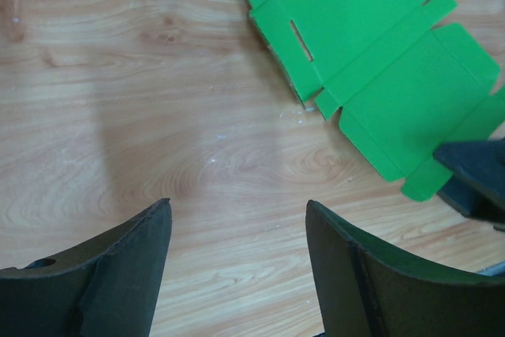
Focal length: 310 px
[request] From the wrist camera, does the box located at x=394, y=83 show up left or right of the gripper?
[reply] right
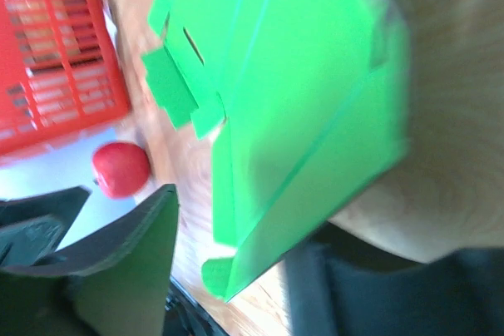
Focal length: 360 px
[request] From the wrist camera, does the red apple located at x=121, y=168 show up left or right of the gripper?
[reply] left
